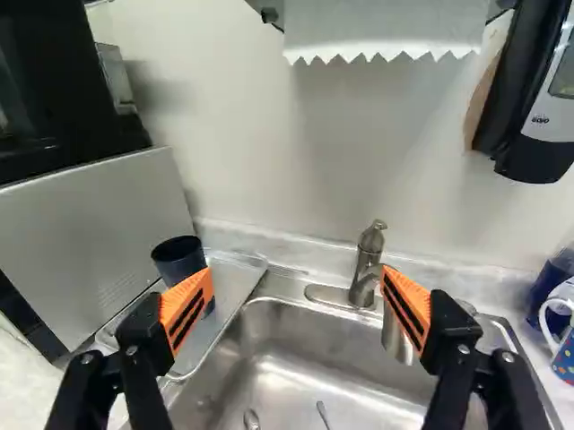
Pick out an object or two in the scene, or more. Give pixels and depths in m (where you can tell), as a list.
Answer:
- faucet [368,255]: 0.412 m
- spoon [251,419]
- dispenser [534,134]: 0.282 m
- sink [296,366]: 0.555 m
- tray [236,278]: 0.564 m
- paper towel [381,27]: 0.208 m

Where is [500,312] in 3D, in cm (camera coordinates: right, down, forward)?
(46.0, 19.0, 47.0)

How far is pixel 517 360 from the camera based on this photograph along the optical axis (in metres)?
0.10

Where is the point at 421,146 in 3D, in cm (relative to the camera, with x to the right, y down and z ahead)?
(24.3, -15.6, 40.6)

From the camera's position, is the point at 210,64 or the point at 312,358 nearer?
the point at 210,64

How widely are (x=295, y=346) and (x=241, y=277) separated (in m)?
0.22

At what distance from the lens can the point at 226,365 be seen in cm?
46.0

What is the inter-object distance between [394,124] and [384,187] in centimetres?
12.5

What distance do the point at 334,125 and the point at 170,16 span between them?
1.344 feet

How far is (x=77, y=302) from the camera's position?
368 millimetres

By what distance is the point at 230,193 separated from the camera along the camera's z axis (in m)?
0.59

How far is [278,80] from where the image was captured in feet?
1.40

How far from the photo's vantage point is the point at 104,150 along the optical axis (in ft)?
1.31

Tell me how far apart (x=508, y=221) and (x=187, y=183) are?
778mm

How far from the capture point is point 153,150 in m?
0.47

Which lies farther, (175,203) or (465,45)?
(175,203)

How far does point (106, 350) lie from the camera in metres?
0.39

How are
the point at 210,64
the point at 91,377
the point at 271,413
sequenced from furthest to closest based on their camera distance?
the point at 271,413, the point at 210,64, the point at 91,377
